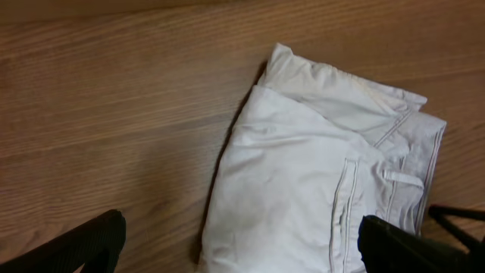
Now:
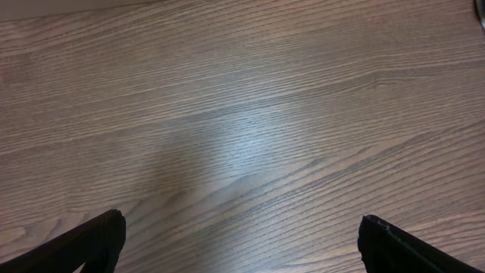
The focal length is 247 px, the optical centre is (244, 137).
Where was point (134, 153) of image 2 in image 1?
[117, 162]
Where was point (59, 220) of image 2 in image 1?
[36, 232]
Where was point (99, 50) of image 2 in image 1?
[82, 58]
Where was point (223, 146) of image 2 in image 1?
[207, 155]
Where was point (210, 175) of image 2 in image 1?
[194, 184]
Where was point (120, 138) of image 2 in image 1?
[102, 147]
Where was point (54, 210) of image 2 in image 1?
[31, 221]
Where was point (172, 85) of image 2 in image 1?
[157, 94]
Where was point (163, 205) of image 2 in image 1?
[146, 214]
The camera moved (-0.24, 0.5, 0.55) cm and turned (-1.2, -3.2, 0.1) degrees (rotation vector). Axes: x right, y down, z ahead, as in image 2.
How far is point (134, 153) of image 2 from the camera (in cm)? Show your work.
In image 1: (117, 162)
Lens distortion: small
Without the rotation = (117, 162) rotated by (1.2, 3.2, -0.1) degrees = (134, 156)
Shift in y = 156 − 153 = 3 px, too small to triangulate
Depth ≈ 30.7 cm
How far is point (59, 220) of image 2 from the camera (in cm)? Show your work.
In image 1: (36, 232)
Lens distortion: small
Without the rotation = (36, 232) rotated by (1.2, 3.2, -0.1) degrees = (60, 222)
Shift in y = 222 − 220 = 2 px, too small to triangulate
Depth ≈ 28.8 cm
